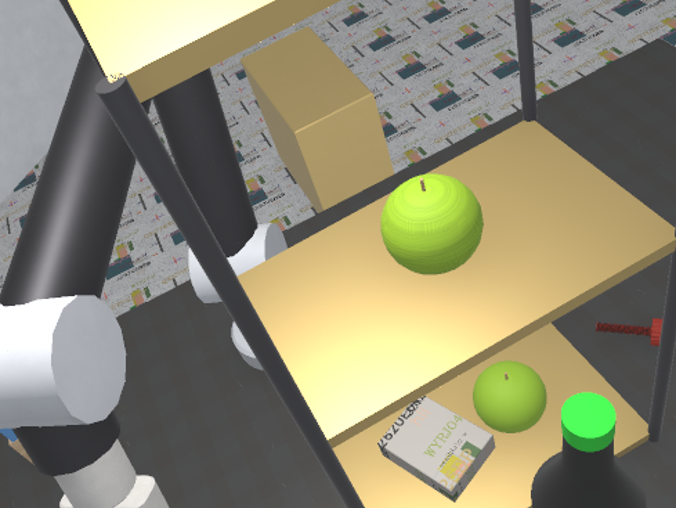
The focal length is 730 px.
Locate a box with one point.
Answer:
(437,446)

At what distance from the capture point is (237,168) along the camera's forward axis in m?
0.748

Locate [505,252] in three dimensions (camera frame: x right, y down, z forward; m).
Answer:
(0.121, -0.001, 0.528)

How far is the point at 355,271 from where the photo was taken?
553 mm

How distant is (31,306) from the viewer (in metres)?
0.444

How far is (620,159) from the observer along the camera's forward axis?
0.964 meters

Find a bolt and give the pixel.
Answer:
(635,330)

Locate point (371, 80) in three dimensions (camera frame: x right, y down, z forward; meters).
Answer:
(0.130, -0.678, 2.912)

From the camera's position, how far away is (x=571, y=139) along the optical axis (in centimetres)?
101.3

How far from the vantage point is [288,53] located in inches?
93.50

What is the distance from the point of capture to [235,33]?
0.275 meters

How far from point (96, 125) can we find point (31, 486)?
0.525 m

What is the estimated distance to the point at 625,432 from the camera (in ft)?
2.301
